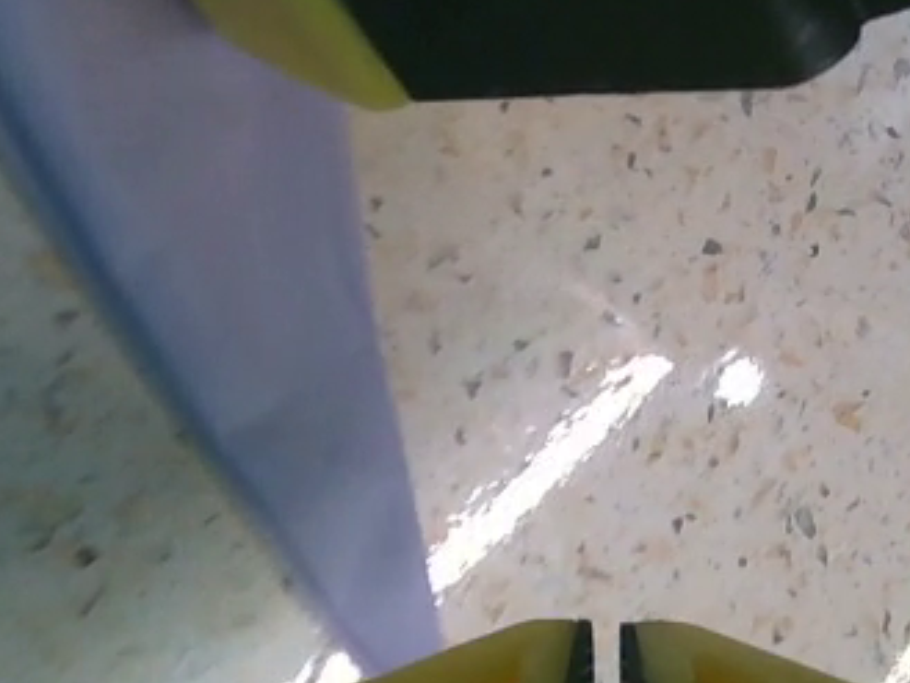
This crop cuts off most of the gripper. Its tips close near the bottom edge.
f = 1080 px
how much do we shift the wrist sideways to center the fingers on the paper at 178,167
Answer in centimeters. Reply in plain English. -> To be in line with the paper at 178,167, the fingertips should slide 4.7 centimeters to the left.
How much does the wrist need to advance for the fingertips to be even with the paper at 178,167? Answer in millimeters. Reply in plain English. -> Looking down the gripper's axis, the fingertips are behind the paper at 178,167 by 41 millimeters.
